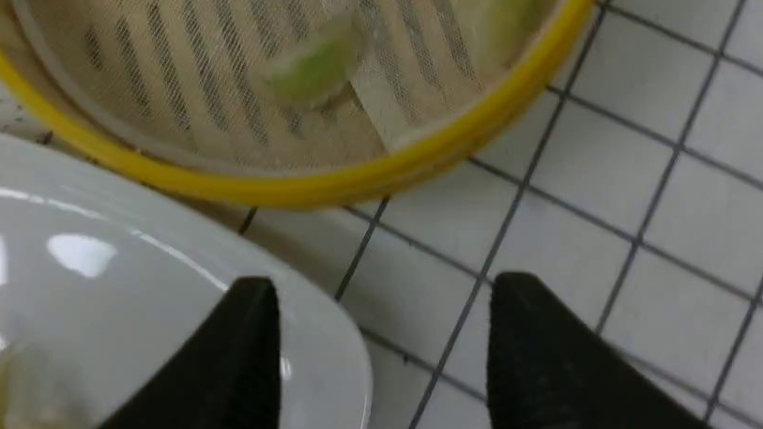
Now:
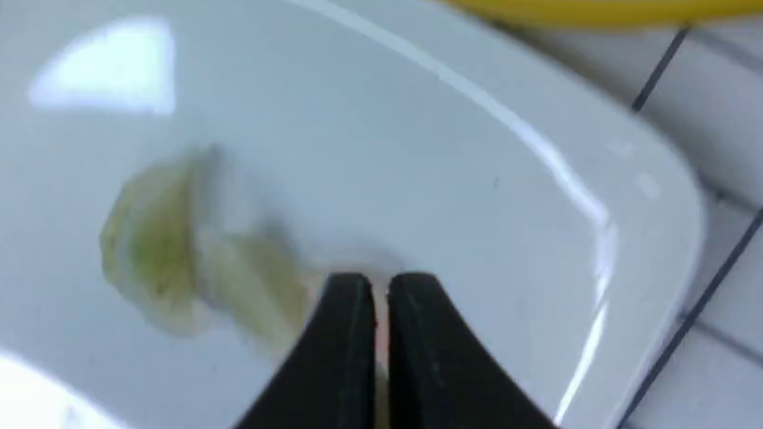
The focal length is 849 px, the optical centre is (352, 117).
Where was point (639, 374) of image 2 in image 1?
out of view
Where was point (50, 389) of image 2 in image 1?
out of view
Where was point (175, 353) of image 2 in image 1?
out of view
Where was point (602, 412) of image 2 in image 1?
out of view
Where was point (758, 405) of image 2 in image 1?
out of view
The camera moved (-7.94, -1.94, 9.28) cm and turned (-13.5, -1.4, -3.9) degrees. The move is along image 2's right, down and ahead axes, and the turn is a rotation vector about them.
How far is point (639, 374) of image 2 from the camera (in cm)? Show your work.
In image 1: out of view, so can't triangulate
Depth ≈ 24.0 cm
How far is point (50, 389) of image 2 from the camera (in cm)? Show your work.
In image 1: out of view, so can't triangulate
Depth ≈ 28.2 cm
